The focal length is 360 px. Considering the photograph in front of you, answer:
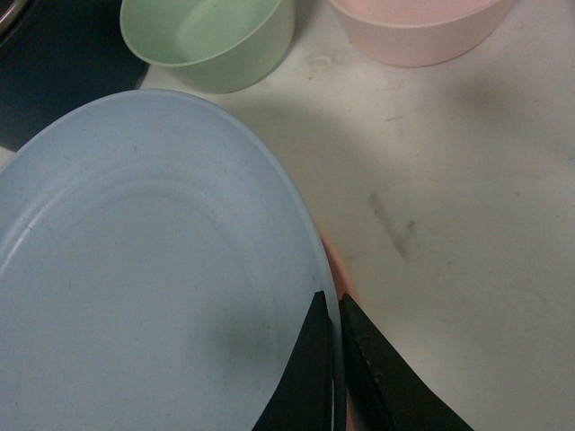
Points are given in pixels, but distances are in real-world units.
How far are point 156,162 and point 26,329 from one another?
0.101 metres

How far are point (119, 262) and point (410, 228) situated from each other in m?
0.144

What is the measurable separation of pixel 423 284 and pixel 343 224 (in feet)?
0.171

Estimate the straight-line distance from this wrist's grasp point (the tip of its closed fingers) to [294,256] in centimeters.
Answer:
2.1

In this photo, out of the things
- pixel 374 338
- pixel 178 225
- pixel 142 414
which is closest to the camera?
pixel 374 338

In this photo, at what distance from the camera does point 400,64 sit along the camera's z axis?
8.41 inches

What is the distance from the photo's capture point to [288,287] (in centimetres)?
12.0

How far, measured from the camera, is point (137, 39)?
23.5 cm

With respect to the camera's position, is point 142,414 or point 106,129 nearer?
point 142,414

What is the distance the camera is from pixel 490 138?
191mm

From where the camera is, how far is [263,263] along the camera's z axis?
12.9 cm

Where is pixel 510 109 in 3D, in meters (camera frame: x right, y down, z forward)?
(0.121, -0.060, 0.192)

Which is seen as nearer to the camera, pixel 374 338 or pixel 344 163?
pixel 374 338

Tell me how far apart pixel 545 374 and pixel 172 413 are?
0.510 ft

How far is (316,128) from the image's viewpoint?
0.223 metres

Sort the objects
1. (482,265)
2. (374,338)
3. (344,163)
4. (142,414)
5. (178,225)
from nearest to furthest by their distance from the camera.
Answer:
1. (374,338)
2. (142,414)
3. (178,225)
4. (482,265)
5. (344,163)

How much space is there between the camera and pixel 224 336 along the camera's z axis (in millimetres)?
130

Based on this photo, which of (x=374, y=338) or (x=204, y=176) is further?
(x=204, y=176)

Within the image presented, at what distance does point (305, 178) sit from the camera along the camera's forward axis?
8.53 inches

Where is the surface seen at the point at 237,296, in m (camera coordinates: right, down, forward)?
(-0.019, 0.029, 0.133)

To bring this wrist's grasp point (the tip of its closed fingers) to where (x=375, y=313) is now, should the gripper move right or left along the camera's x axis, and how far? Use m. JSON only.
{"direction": "right", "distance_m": 0.037}

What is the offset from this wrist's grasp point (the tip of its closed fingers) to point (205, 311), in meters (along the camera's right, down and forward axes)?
(-0.039, 0.012, 0.035)

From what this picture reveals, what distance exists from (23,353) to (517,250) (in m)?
0.236

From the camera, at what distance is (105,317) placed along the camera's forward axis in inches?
6.01

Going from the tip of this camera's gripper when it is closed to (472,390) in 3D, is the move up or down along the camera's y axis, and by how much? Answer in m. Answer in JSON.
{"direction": "down", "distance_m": 0.055}

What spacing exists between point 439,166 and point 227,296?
5.30 inches

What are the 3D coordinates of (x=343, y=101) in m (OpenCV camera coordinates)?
(0.035, -0.074, 0.224)
